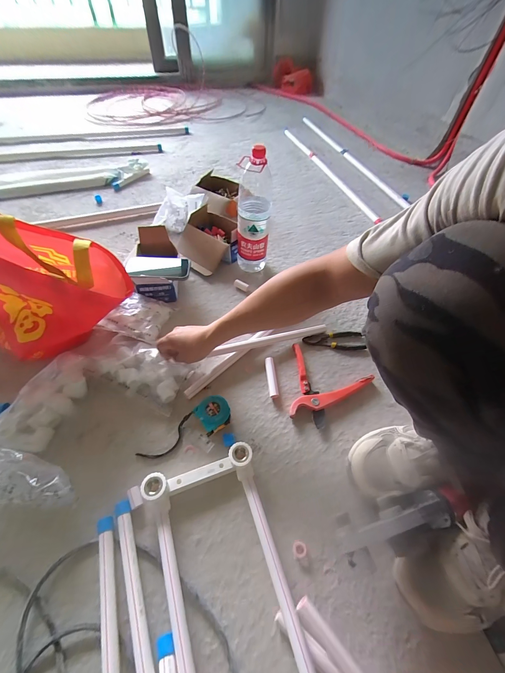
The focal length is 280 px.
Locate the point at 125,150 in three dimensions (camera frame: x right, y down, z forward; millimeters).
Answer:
(-590, -866, 1291)

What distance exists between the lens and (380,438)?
50.9 cm

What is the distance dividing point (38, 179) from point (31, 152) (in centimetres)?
33.0

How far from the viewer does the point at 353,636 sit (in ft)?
1.28

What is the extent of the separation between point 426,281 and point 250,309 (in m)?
0.30

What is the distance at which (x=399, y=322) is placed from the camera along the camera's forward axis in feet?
0.68

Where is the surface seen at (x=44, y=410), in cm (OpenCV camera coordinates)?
(-40.7, 14.5, 54.3)

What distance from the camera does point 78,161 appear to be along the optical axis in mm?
1262

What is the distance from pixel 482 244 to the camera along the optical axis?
18.5 cm

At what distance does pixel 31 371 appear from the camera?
2.043 feet

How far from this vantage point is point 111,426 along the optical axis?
0.55 meters

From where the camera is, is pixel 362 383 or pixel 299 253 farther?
pixel 299 253

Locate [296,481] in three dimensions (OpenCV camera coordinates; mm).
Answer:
(80, 267, 509)

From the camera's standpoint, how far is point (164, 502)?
466 millimetres

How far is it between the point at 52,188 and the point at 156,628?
1352 mm

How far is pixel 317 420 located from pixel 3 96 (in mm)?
2535

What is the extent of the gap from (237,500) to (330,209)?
1.04m

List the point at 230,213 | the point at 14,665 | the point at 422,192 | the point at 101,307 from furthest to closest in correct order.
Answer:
the point at 422,192 → the point at 230,213 → the point at 101,307 → the point at 14,665

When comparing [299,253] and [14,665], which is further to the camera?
[299,253]

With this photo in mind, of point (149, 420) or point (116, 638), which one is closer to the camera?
point (116, 638)

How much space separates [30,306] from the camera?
60.1 cm

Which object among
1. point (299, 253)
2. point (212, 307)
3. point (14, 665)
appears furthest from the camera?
point (299, 253)

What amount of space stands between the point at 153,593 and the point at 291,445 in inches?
12.24
